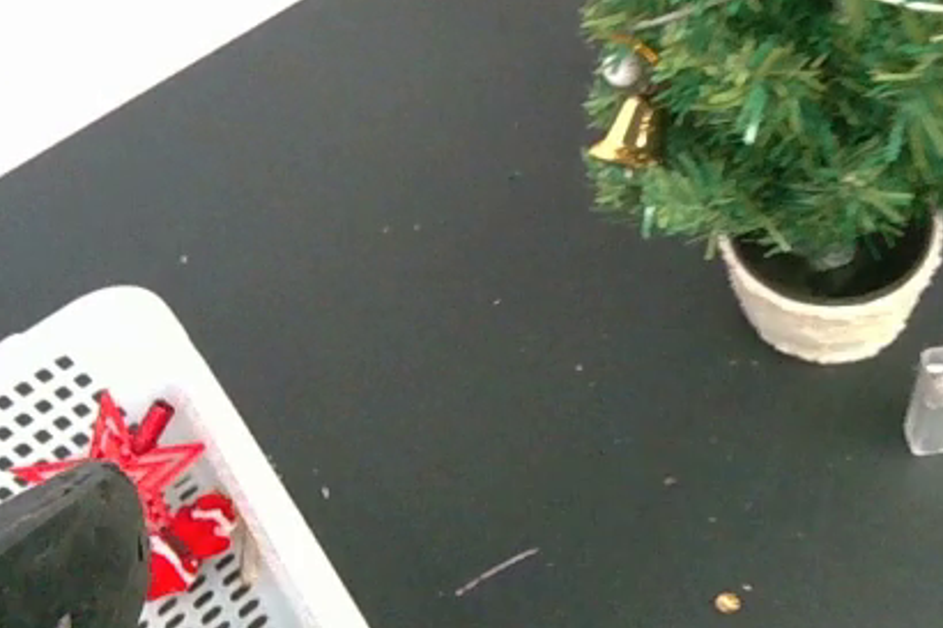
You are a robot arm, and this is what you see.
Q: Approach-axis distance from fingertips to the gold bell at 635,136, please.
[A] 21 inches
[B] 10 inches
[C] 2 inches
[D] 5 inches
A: B
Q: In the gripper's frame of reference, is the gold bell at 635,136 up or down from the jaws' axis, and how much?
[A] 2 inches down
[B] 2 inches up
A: A
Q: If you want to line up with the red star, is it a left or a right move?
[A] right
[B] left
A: B
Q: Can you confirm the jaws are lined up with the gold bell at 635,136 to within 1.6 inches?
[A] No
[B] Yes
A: A
